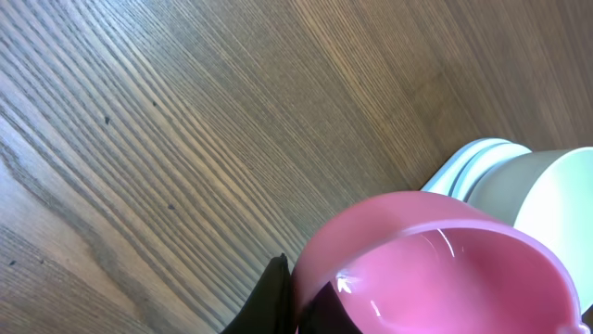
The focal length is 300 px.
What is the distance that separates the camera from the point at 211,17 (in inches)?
9.13

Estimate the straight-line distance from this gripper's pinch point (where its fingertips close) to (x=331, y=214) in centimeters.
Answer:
20.1

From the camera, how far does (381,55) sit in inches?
11.30

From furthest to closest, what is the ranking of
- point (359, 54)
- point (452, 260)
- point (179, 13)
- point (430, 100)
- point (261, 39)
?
point (430, 100) > point (359, 54) > point (261, 39) > point (179, 13) > point (452, 260)

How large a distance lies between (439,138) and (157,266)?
0.996 ft

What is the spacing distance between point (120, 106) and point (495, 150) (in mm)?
342

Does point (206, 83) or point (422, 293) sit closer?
point (422, 293)

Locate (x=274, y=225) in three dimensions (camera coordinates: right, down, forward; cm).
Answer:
(-2.1, 5.3, 27.5)

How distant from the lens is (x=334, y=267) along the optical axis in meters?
0.073

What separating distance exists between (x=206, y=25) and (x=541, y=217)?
372 millimetres

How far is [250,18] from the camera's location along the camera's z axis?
24.2cm

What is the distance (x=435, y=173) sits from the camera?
33.1 centimetres

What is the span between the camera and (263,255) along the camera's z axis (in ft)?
0.905

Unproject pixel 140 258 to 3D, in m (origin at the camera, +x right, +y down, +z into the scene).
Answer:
(-0.126, 0.073, 0.240)

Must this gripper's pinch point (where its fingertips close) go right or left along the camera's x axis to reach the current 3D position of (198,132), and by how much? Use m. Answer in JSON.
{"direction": "left", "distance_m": 0.078}

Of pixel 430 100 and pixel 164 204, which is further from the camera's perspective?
pixel 430 100

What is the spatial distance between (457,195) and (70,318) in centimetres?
35.3

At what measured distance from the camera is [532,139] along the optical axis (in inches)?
14.83

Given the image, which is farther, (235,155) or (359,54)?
(359,54)

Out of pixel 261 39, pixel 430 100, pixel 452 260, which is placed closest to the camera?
pixel 452 260

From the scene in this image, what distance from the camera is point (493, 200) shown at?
0.263 meters

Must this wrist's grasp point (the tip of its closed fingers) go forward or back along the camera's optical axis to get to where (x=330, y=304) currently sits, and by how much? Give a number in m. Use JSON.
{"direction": "back", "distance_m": 0.030}

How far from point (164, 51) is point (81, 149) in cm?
9.4

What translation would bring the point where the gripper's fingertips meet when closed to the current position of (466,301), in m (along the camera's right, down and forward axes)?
(0.059, 0.012, 0.007)

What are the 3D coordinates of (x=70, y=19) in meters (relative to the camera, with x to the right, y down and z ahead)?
(-0.154, -0.101, 0.203)

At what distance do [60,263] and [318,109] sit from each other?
23.7cm

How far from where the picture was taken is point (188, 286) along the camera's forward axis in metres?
0.257
